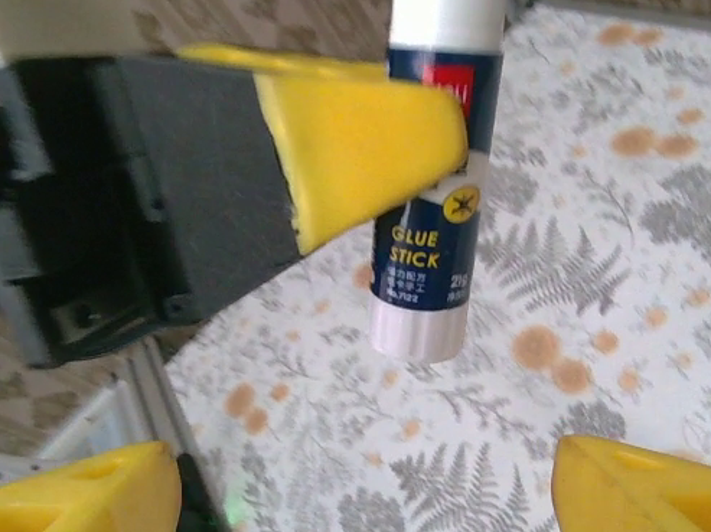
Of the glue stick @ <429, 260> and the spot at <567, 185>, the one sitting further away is the spot at <567, 185>.
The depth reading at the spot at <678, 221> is 484 mm.
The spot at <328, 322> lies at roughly 633 mm from the camera.
